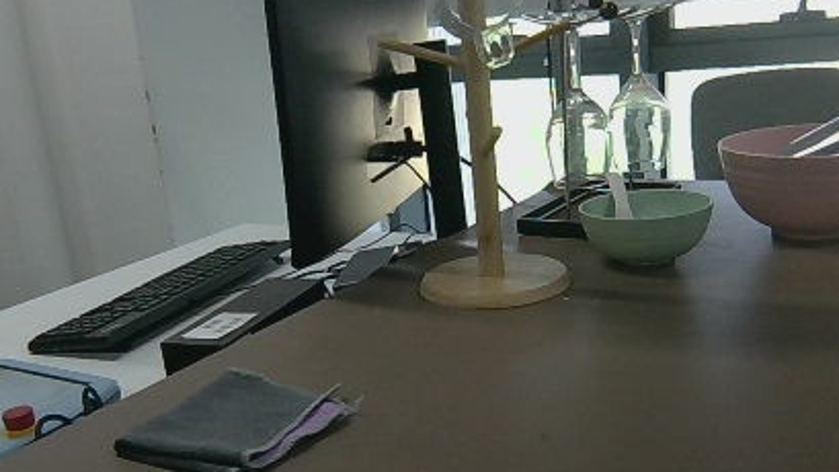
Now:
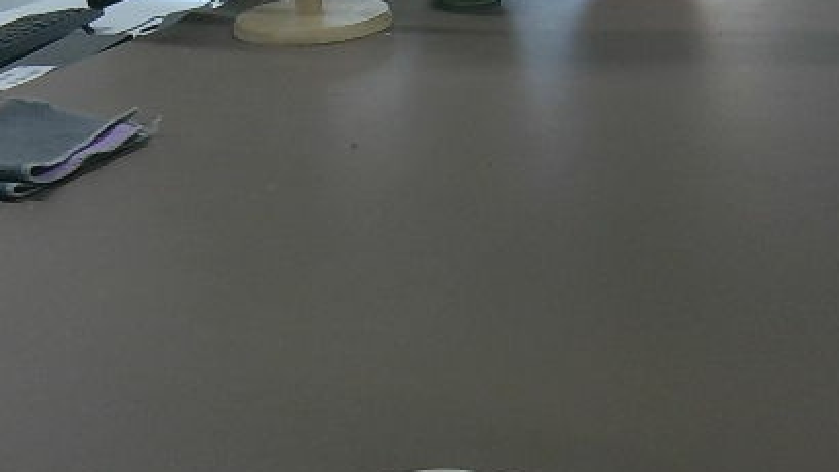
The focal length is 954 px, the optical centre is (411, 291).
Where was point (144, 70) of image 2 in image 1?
[341, 333]
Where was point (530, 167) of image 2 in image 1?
out of view
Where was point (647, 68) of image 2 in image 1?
[831, 353]
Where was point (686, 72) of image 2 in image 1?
out of view
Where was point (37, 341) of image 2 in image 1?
out of view
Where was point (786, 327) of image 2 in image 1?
out of view
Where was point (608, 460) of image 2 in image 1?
out of view
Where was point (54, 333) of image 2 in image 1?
out of view
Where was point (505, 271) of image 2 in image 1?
out of view
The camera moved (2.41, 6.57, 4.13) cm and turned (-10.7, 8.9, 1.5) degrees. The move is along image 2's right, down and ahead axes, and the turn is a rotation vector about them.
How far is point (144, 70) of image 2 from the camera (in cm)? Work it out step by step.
Match in image 1: (341, 333)
Lens distortion: small
Without the rotation = (341, 333) rotated by (10.7, -8.9, -1.5) degrees = (186, 156)
Disparity in y = 156 - 70 = 86 px
Pixels from centre = 156 - 291 = -135 px
Depth = (focal length * move down - pixels from centre * move ahead) / disparity = (954 * 6.57 - (-135) * 4.13) / 86 = (6267.78 - (-557.55)) / 86 = 6825.33 / 86 = 79.4 cm
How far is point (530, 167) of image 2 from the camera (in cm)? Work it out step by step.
Match in image 1: out of view, so can't triangulate
Estimated depth ~ 54.1 cm
